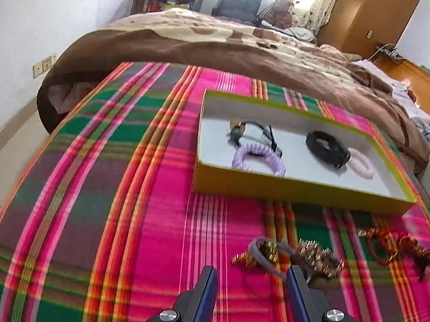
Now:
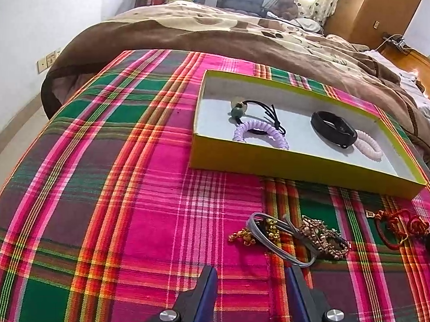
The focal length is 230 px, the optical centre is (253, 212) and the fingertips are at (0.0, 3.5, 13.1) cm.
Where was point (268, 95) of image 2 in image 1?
[265, 115]
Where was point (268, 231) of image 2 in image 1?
[268, 253]
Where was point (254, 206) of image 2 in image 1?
[254, 230]
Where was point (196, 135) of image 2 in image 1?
[200, 162]
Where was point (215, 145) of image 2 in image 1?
[217, 171]
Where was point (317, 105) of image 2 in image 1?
[312, 125]
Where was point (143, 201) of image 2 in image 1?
[150, 224]
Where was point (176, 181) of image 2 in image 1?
[181, 204]
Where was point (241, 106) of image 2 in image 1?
[239, 127]
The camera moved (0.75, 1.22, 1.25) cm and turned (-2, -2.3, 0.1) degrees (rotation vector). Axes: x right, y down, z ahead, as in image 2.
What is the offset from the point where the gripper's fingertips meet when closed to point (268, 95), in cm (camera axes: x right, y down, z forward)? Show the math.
Match in image 1: (265, 115)
Lens distortion: too large to triangulate
Depth by eye ≈ 27.4 cm
Right of the camera ≈ 2.0 cm
Down from the camera ≈ -15.4 cm
From the fingertips = (right, down, depth) − fingertips = (2.0, -15.4, 27.4) − (0.0, 3.5, 13.1) = (2.0, -18.9, 14.3) cm
Is that point where the fingertips would close? no
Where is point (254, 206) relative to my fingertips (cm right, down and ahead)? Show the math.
Match in image 1: (254, 230)
Lens distortion: small
With the camera's turn undone = (254, 230) rotated by (2, 2.3, -0.1) degrees = (263, 222)
Parallax in y = 222 − 206 = 16 px
Pixels from centre = 222 − 212 = 10 px
Depth = (focal length × move down − pixels from centre × move ahead) / parallax = (230 × 1.22 − 10 × 1.25) / 16 = (280.6 − 12.5) / 16 = 268.1 / 16 = 16.8 cm
Right of the camera = (x − centre x) × depth / focal length = (254 − 253) × 16.8 / 230 = 0.1 cm
Down from the camera = (y − centre y) × depth / focal length = (206 − 212) × 16.8 / 230 = -0.4 cm
From the fingertips = (right, down, depth) − fingertips = (0.1, -0.4, 16.8) − (0.0, 3.5, 13.1) = (0.1, -3.9, 3.7) cm
Is that point where the fingertips would close? no
